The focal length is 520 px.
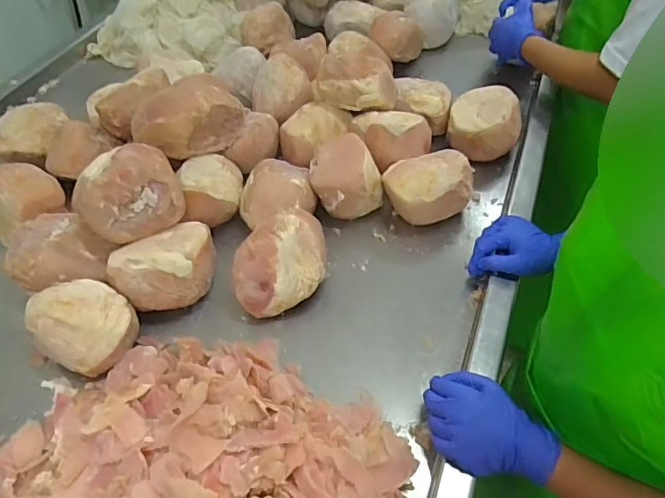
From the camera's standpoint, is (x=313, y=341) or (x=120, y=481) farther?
(x=313, y=341)

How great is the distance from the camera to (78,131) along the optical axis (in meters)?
0.808

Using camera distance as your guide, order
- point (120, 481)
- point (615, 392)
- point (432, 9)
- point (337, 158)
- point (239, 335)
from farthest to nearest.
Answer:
point (432, 9) > point (337, 158) > point (239, 335) > point (120, 481) > point (615, 392)

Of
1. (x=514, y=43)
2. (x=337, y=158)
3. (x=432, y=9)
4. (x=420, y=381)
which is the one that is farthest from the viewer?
(x=432, y=9)

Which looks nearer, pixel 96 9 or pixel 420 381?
pixel 420 381

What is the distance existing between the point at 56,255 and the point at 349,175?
1.391ft

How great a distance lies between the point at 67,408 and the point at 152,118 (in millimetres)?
415

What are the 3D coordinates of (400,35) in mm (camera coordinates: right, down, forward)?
(138, -434, 1051)

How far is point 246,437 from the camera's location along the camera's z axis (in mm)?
545

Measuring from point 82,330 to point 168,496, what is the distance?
234mm

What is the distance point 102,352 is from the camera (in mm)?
623

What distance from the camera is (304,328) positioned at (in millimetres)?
715

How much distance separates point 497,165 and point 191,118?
0.511 meters

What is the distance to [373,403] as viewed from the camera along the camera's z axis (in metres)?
0.623

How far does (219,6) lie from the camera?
120.9 centimetres

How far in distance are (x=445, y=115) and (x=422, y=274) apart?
0.327 metres

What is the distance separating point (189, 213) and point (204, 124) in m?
0.140

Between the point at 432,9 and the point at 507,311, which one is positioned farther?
the point at 432,9

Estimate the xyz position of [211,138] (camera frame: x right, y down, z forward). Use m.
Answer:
(-0.192, -0.176, 0.821)

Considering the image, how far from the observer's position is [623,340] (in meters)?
0.419

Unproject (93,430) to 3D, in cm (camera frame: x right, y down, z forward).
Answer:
(-26.9, 20.6, 58.1)

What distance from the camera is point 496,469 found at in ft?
1.702

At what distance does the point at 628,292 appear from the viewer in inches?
16.65
